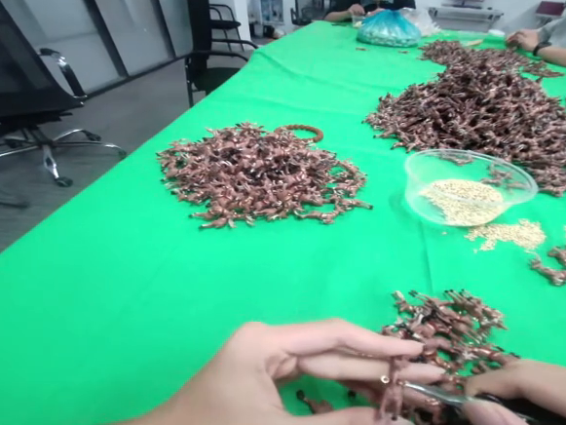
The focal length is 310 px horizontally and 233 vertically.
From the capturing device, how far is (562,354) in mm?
194

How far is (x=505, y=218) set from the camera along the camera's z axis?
0.338m

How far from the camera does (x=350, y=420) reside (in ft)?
0.417

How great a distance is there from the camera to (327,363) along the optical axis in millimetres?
145

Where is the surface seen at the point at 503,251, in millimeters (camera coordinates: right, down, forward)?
(232, 54, 291)

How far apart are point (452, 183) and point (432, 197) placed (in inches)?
1.61

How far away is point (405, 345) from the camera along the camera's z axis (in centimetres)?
14.0

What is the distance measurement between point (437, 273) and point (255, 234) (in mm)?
189

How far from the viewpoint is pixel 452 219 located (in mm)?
332

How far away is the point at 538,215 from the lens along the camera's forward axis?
343 millimetres

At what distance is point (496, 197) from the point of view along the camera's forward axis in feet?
1.098

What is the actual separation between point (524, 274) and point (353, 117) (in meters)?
0.484

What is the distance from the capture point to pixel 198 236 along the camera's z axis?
32.9 centimetres

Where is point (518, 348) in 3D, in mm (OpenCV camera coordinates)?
(180, 138, 201)

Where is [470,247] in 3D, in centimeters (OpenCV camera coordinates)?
(19.8, 4.8, 29.8)

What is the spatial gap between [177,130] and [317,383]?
0.517 metres

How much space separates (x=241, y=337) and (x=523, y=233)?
0.339 m
